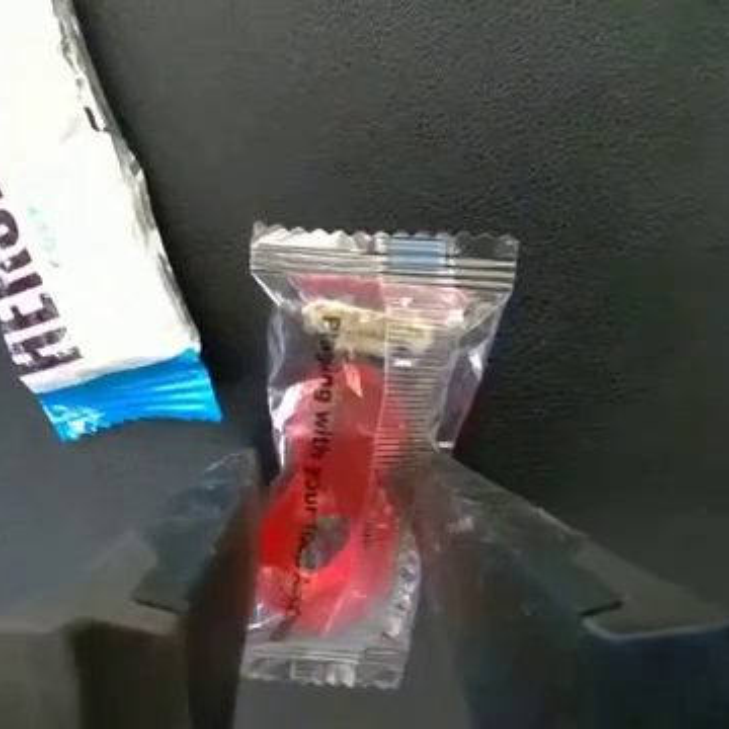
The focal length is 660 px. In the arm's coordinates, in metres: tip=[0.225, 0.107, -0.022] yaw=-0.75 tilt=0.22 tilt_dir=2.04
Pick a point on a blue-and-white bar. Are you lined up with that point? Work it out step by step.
Blue-and-white bar: pixel (53, 241)
Going straight down, the gripper lands at: (350, 484)
Offset right in the image ≈ -0.037 m
Offset up in the image ≈ 0.041 m
Image right, in the arm's axes = (cos(yaw), sin(yaw)) = (cos(-0.75), sin(-0.75)) = (0.732, -0.682)
Image up, in the arm's axes = (-sin(yaw), cos(yaw)) = (0.682, 0.732)
Move = offset right × image right + offset up × image up = -0.037 × (0.732, -0.682) + 0.041 × (0.682, 0.732) = (0.001, 0.055) m
Goal = tip + move = (0.225, 0.107) + (0.001, 0.055) = (0.226, 0.162) m
Distance to move = √(0.001² + 0.055²) = 0.055 m
Lined up (within 0.02 m)? 0.055 ≥ 0.02, so no
